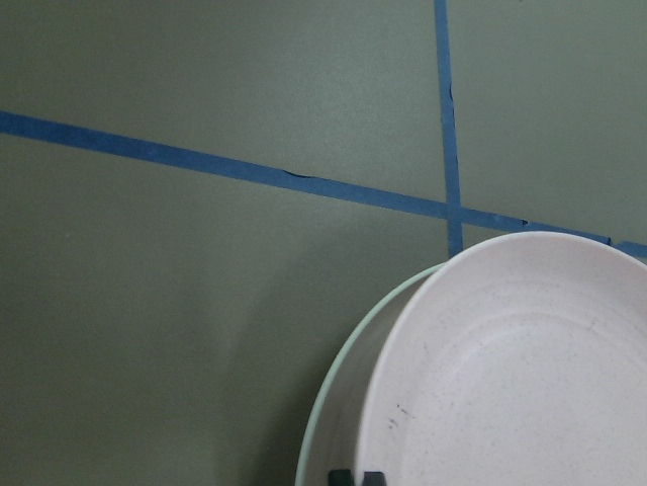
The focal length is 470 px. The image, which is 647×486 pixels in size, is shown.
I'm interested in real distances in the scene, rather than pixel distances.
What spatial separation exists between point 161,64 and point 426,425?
207 mm

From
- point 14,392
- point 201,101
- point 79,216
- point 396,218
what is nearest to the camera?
point 14,392

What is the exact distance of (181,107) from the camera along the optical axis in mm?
227

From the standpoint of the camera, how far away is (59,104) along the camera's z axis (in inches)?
8.13

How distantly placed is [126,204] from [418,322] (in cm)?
13.5

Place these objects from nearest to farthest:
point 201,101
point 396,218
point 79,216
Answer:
1. point 79,216
2. point 201,101
3. point 396,218

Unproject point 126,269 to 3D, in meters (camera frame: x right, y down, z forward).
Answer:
(-0.083, 0.010, 0.198)

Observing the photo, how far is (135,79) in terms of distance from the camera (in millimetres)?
222

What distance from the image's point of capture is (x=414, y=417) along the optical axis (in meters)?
0.194

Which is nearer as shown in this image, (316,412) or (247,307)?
(316,412)

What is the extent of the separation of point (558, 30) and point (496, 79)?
89 millimetres

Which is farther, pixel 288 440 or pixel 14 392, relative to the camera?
pixel 288 440

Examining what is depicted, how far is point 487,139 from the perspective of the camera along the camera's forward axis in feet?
0.975

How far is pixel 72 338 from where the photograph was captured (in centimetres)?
18.4

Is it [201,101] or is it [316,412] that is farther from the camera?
[201,101]

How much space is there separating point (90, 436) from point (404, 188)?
190mm

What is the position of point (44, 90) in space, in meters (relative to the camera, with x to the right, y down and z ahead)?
(-0.123, -0.068, 0.206)

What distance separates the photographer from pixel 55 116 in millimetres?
205

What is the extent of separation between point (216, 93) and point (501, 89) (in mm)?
192

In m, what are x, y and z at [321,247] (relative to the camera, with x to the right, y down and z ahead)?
(-0.001, 0.001, 0.235)

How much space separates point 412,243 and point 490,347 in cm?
6.8

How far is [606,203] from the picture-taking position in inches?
12.67

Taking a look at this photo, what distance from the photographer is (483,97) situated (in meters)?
0.306
